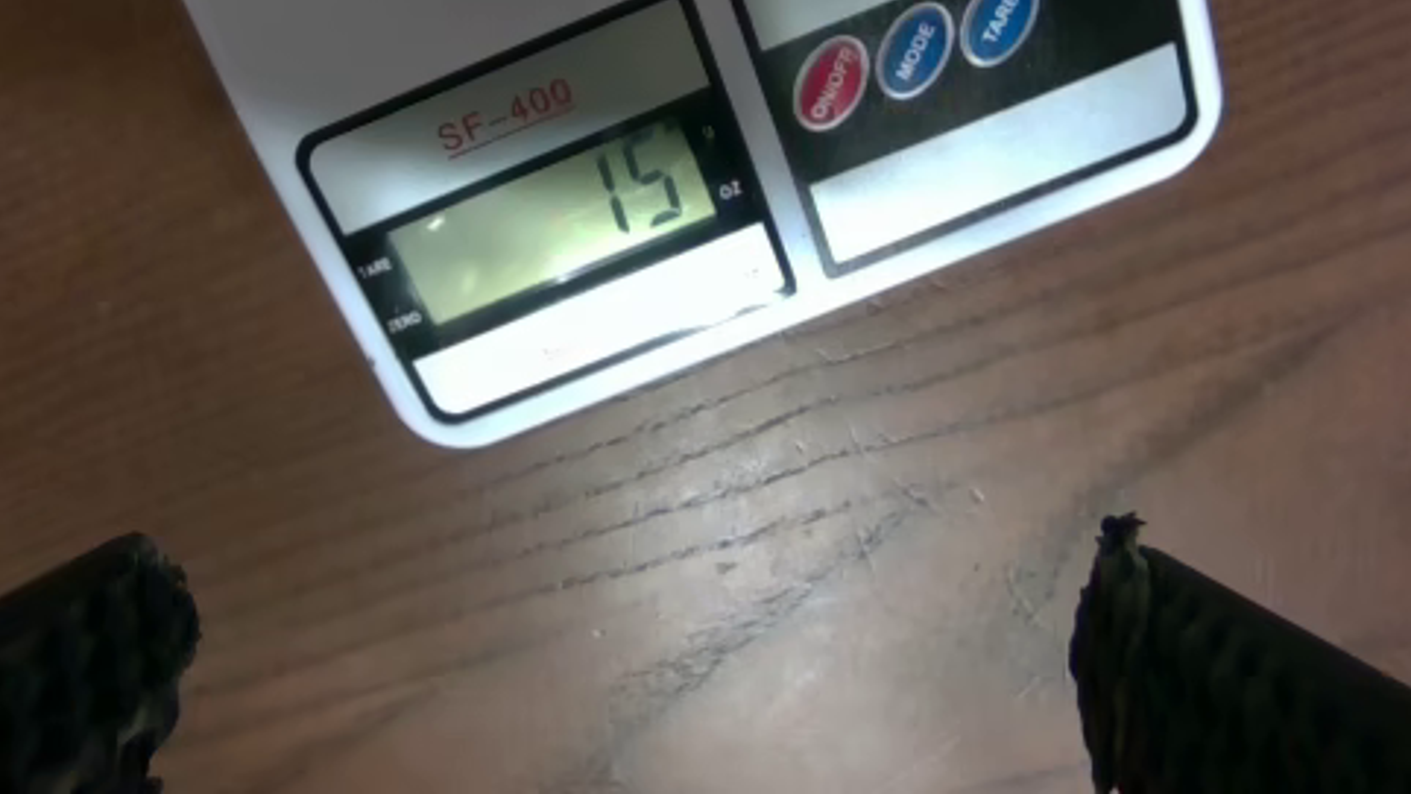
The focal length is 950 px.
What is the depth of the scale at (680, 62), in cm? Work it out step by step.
True size ≈ 16.1 cm
Edges: (229, 93), (1219, 93)
Size in pixels = 1219 − 229 = 990 px
Depth = focal length × true size ÷ size in pixels = 950 × 16.1 ÷ 990 = 15.4 cm
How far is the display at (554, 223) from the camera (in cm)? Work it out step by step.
True size ≈ 5.0 cm
Edges: (414, 282), (695, 165)
Size in pixels = √((695 − 414)² + (282 − 165)²) = 304 px
Depth = focal length × true size ÷ size in pixels = 950 × 5.0 ÷ 304 = 15.6 cm
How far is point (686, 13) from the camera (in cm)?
14.8
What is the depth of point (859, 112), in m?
0.155
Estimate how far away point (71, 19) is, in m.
0.166
